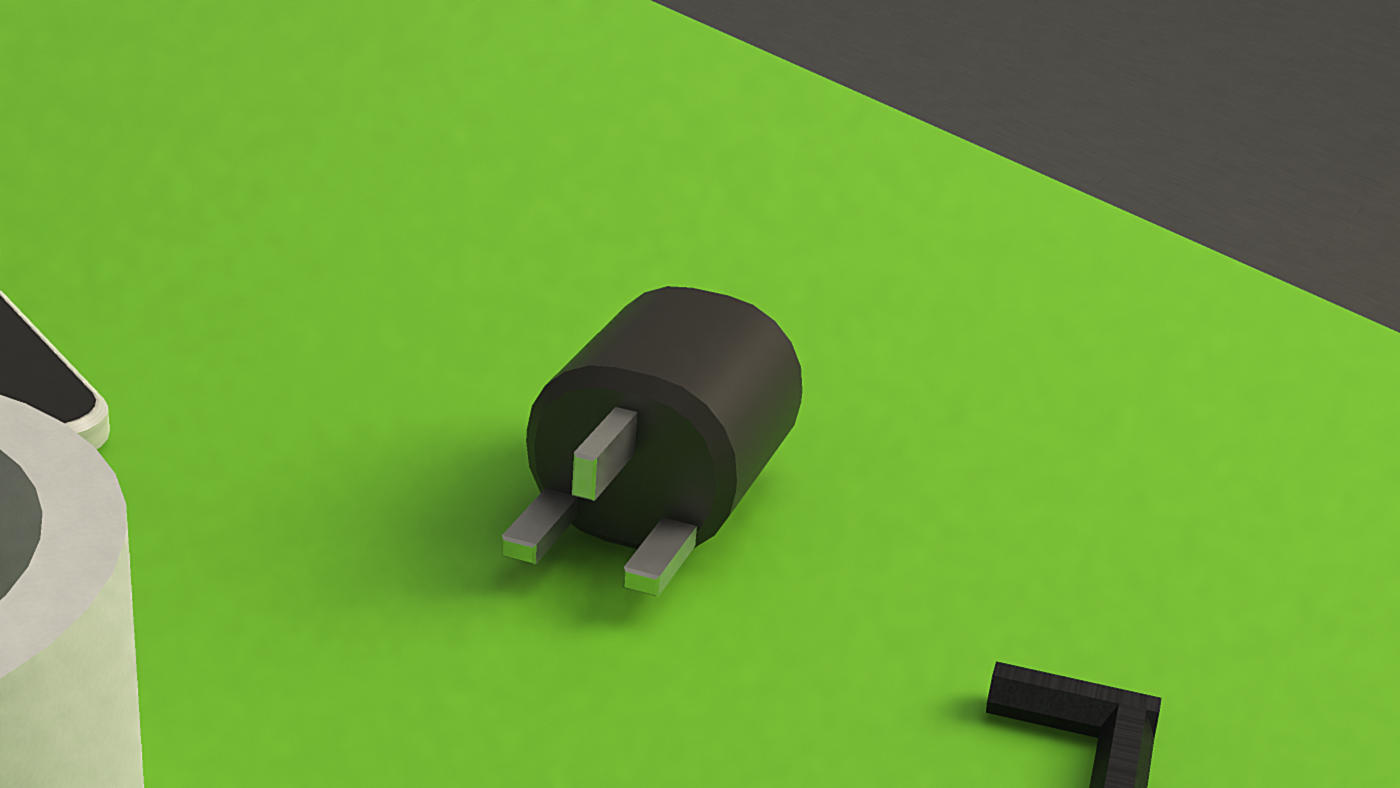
Find how much deeper the spot at (x=1177, y=20) is than the charger at (x=658, y=429) in this image.
Answer:
3.438 metres
From the camera, how far is the spot at (x=205, y=577)?
Answer:
0.335 metres
Please report the distance between the lens and the spot at (x=481, y=687).
Answer:
0.313 metres
depth from camera for the spot at (x=1395, y=569)
Answer:
0.367 metres
How much depth separates the spot at (x=54, y=580) from the spot at (x=679, y=710)?
Answer:
0.067 metres
How far is the spot at (x=243, y=500) from me, looking through this camera?
Answer:
0.358 metres
